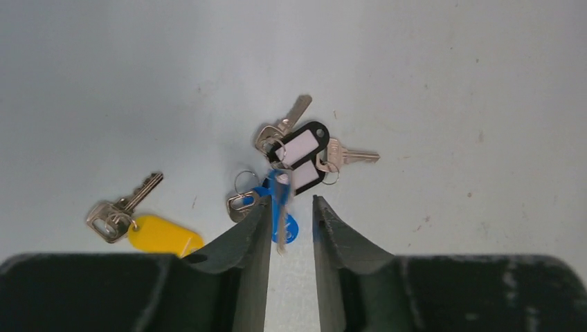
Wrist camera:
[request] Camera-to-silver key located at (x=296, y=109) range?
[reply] Looks like 21.1 cm.
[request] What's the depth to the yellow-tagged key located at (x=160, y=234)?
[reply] 19.3 cm.
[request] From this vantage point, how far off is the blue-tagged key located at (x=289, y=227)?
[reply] Close to 21.4 cm.
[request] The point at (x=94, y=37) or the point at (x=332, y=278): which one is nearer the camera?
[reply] Going with the point at (x=332, y=278).
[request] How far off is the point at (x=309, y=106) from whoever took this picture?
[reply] 21.4 cm, roughly.
